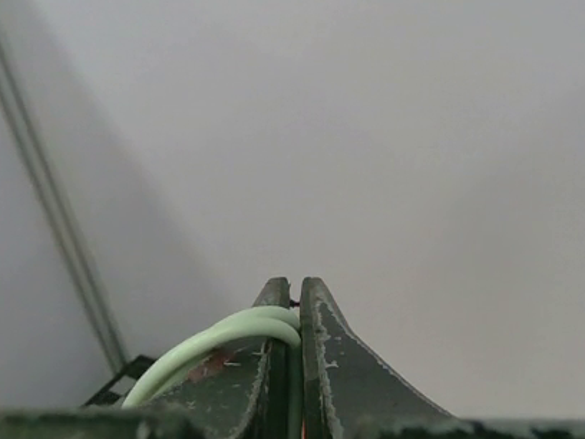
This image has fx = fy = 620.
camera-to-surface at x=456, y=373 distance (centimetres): 79.0
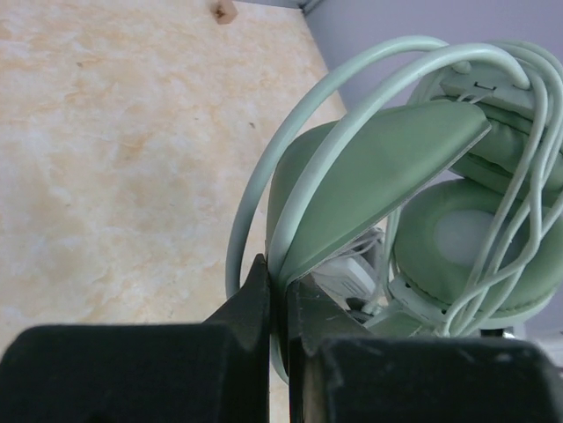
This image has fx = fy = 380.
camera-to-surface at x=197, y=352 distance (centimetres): 3.4
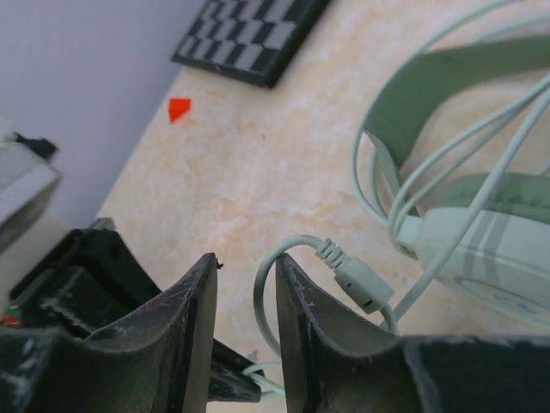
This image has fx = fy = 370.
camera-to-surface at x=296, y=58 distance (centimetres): 44.7
